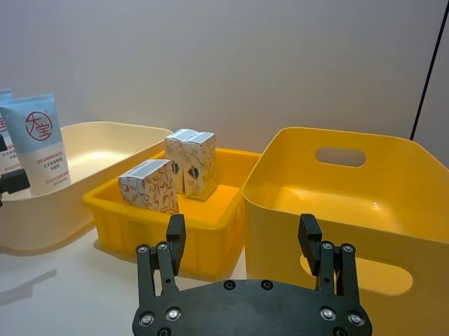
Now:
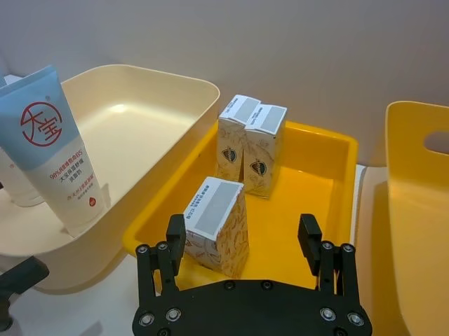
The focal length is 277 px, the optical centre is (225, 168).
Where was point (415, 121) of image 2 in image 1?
[305, 140]
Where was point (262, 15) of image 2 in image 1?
[199, 80]
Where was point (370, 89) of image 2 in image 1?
[275, 124]
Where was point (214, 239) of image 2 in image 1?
[142, 178]
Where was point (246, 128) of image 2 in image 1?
[182, 141]
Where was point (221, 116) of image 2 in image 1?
[166, 137]
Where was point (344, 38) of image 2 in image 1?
[251, 91]
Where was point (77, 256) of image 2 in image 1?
[47, 211]
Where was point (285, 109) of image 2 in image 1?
[212, 134]
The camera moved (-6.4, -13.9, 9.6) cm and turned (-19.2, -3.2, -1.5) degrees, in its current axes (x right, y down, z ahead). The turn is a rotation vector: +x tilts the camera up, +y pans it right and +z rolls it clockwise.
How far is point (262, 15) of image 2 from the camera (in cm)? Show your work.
Same point in image 1: (199, 80)
Lens distortion: small
With the camera's turn undone = (199, 80) rotated by (19.2, 3.2, 1.5) degrees = (215, -39)
Shift in y = -39 - 15 = -54 px
Pixels from centre = -39 - 168 = -207 px
Depth = (focal length * move down - pixels from centre * move ahead) / shift = (277 * (-13.9) - (-207) * 9.6) / (-54) = (-3850.3 - (-1987.2)) / (-54) = -1863.1 / (-54) = 34.5 cm
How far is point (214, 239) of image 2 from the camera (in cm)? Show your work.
Same point in image 1: (142, 178)
Lens distortion: small
With the camera's turn undone = (142, 178) rotated by (19.2, 3.2, 1.5) degrees = (156, 81)
Shift in y = 81 - 239 = -158 px
Pixels from centre = 81 - 168 = -87 px
Depth = (focal length * move down - pixels from centre * move ahead) / shift = (277 * (-13.9) - (-87) * 9.6) / (-158) = (-3850.3 - (-835.2)) / (-158) = -3015.1 / (-158) = 19.1 cm
